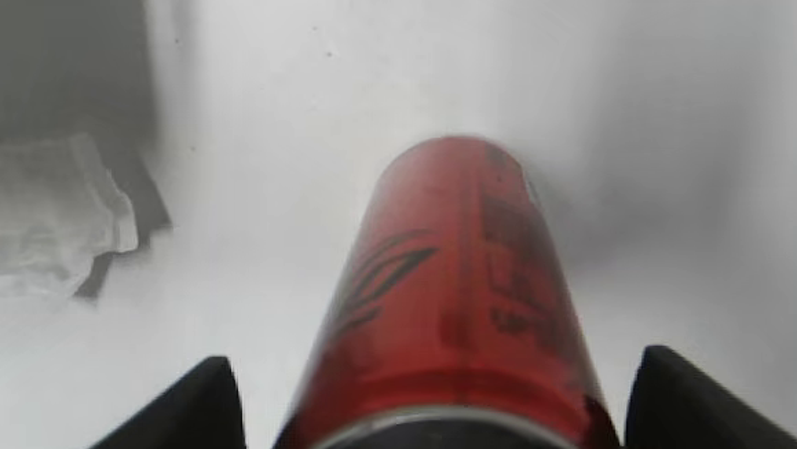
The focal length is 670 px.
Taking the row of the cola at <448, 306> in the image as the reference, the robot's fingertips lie below it.
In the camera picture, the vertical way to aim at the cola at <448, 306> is up.
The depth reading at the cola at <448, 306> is 11 cm.
